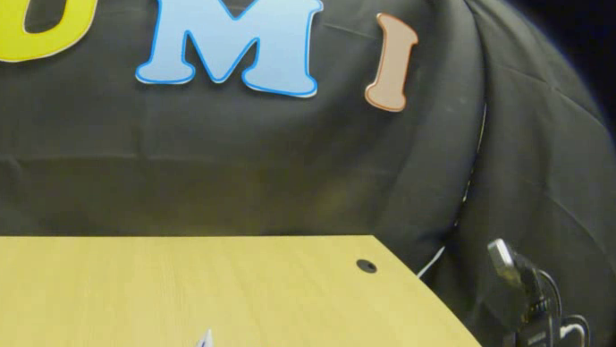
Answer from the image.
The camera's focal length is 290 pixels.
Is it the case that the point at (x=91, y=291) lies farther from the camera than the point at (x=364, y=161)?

no

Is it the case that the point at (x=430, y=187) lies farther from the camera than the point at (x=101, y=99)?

yes

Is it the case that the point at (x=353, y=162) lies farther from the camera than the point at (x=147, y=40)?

yes

